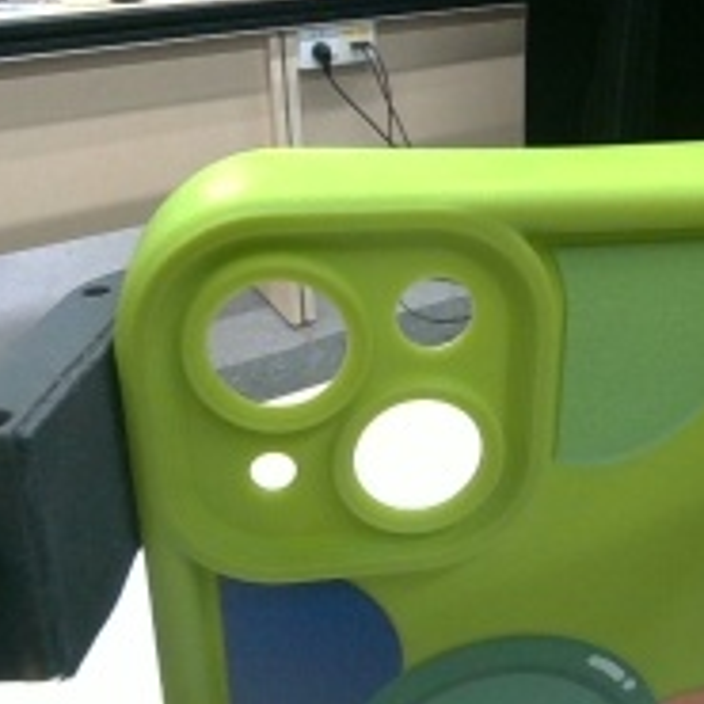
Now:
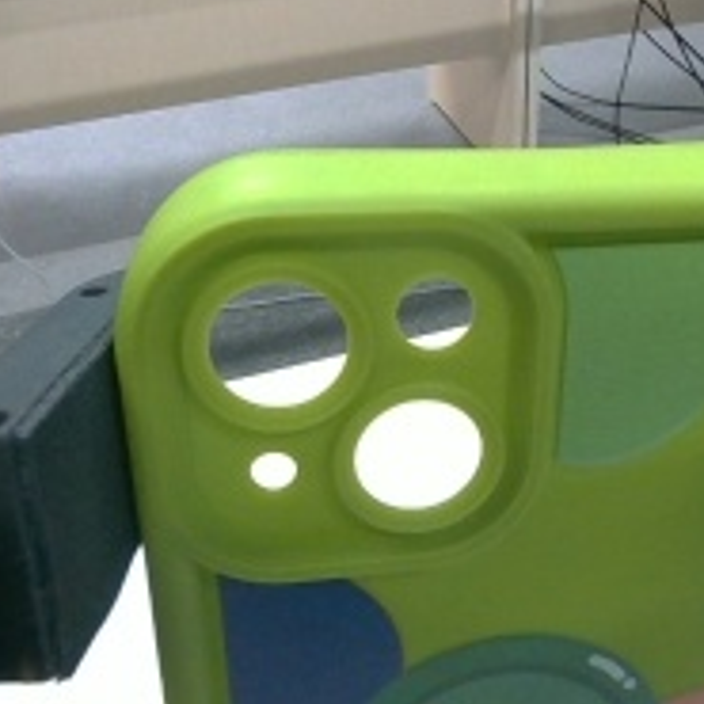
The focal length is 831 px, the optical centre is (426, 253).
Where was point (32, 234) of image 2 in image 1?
out of view
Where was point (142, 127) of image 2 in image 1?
out of view
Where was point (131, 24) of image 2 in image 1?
out of view
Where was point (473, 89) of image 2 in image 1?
hidden
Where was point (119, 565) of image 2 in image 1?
on the gripper
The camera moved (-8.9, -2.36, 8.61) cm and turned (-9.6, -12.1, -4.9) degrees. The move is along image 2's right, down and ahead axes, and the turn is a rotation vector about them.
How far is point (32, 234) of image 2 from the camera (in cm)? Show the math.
Match in image 1: out of view, so can't triangulate
Depth by eye ≈ 179.4 cm
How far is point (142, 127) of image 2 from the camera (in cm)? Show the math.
Match in image 1: out of view, so can't triangulate
Depth by eye ≈ 223.5 cm
